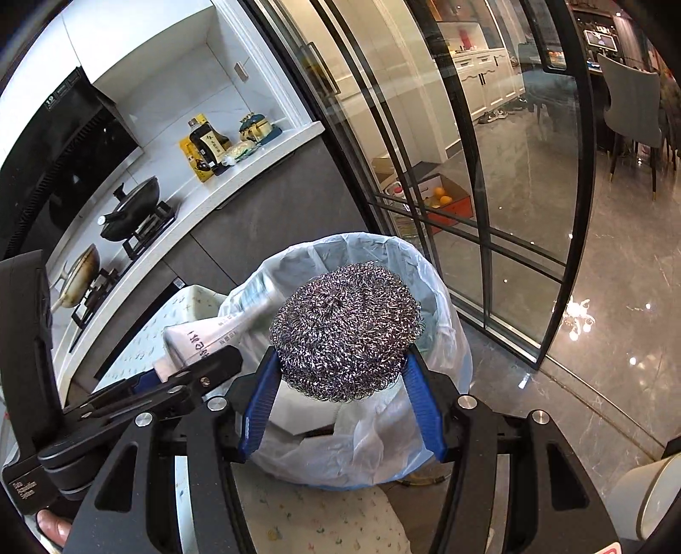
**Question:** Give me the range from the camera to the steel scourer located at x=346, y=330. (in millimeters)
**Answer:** 117

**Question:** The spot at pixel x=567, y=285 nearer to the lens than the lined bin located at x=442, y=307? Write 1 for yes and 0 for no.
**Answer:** 0

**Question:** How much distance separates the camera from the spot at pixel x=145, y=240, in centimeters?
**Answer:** 77.7

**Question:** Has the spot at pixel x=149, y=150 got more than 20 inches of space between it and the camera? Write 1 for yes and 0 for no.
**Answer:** 1

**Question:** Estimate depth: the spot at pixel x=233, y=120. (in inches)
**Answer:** 40.3

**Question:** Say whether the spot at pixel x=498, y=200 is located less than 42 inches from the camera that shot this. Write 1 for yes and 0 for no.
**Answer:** 1

